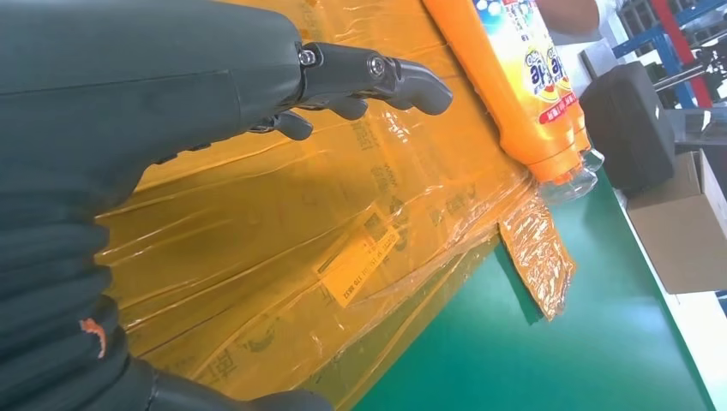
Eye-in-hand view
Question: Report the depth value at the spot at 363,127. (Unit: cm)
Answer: The depth of the spot at 363,127 is 29.7 cm.

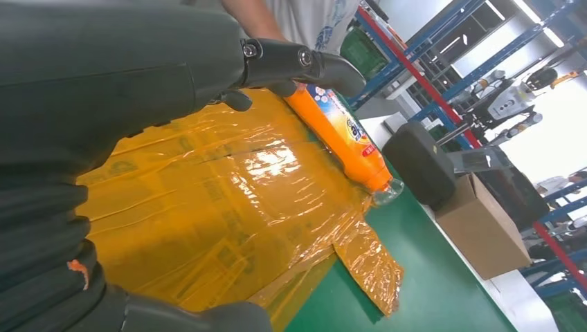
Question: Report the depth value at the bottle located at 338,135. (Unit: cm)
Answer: The depth of the bottle located at 338,135 is 53.2 cm.

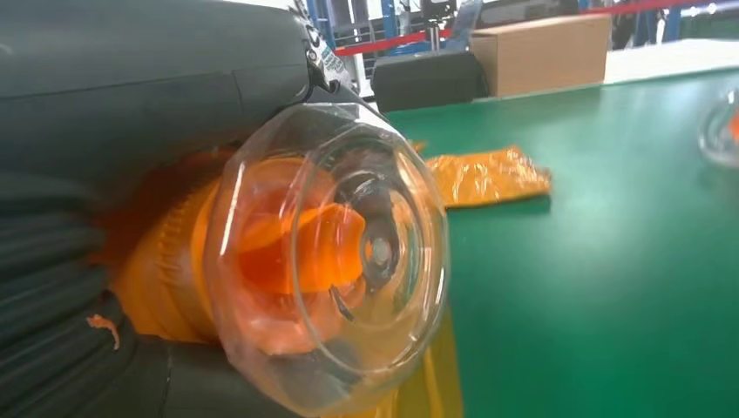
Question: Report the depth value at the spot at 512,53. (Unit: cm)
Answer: The depth of the spot at 512,53 is 71.2 cm.

